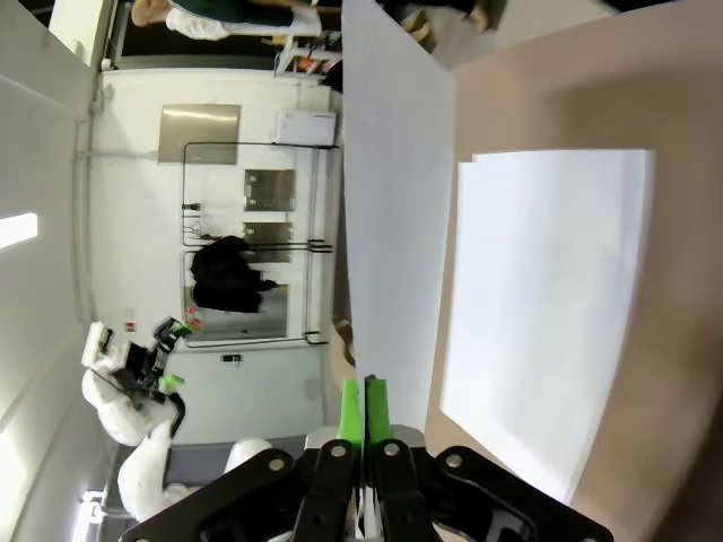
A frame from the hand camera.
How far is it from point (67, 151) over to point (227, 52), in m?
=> approx 1.936 m
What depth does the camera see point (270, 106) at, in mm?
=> 3927 mm.
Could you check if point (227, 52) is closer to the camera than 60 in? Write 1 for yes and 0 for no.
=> 0
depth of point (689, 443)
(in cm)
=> That's 18.3 cm.
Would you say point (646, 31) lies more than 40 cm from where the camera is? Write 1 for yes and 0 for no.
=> 0
